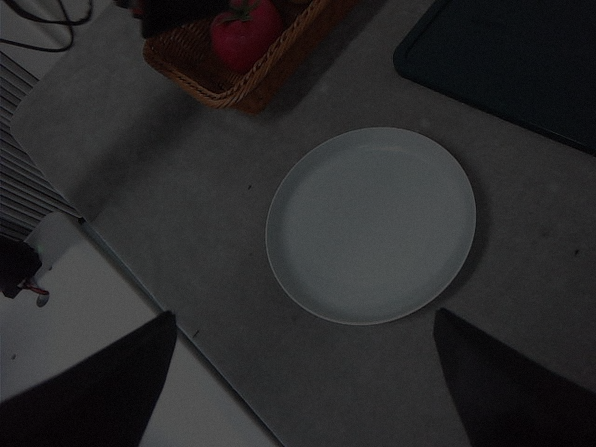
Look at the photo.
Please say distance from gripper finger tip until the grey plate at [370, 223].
0.262 m.
